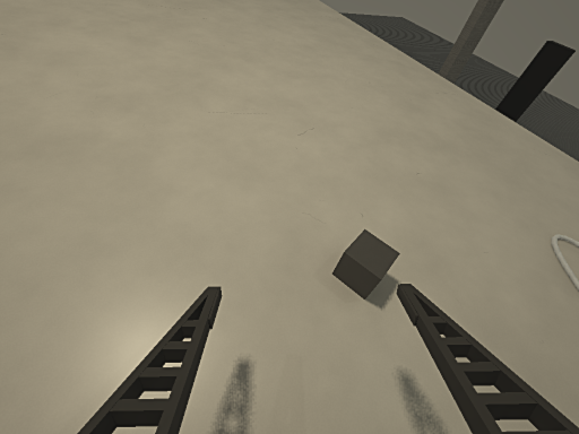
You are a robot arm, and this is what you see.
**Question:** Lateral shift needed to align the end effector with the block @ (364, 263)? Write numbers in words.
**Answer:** right four centimetres

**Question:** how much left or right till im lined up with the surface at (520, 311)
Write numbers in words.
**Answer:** right seventeen centimetres

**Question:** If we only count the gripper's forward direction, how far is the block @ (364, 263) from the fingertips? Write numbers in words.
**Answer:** five centimetres

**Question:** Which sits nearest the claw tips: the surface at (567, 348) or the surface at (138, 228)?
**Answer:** the surface at (138, 228)

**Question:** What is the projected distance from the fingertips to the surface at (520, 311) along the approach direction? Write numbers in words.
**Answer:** six centimetres

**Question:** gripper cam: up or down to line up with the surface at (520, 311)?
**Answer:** down

